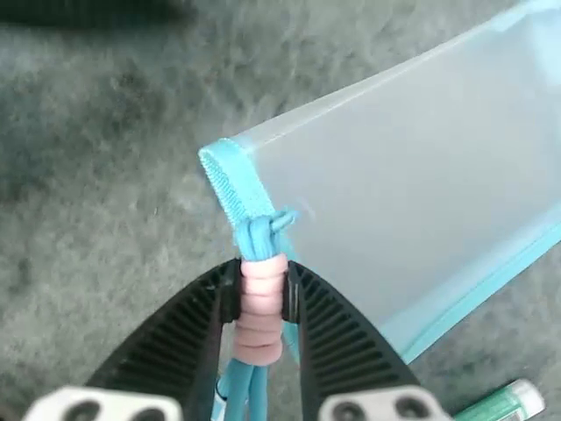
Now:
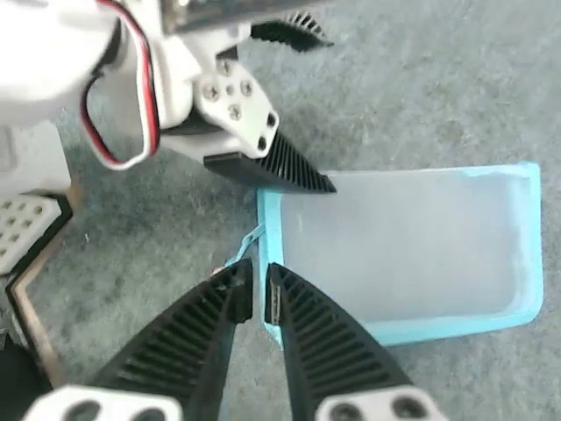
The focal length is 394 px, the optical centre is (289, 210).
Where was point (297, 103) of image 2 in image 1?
out of view
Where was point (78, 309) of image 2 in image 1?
out of view
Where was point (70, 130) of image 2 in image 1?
out of view
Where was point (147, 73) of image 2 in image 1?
out of view
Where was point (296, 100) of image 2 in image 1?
out of view
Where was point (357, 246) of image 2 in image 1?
[329, 151]
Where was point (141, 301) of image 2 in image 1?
[61, 280]
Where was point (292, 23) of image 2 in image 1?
out of view
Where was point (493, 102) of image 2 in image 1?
out of view
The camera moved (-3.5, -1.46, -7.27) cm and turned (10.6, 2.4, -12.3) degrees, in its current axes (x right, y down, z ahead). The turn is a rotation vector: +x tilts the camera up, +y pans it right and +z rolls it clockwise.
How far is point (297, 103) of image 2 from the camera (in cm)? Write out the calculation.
Same point in image 1: out of view, so can't triangulate
Depth by eye ≈ 29.4 cm
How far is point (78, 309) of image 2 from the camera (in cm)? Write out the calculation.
Same point in image 1: out of view, so can't triangulate
Depth by eye ≈ 25.1 cm
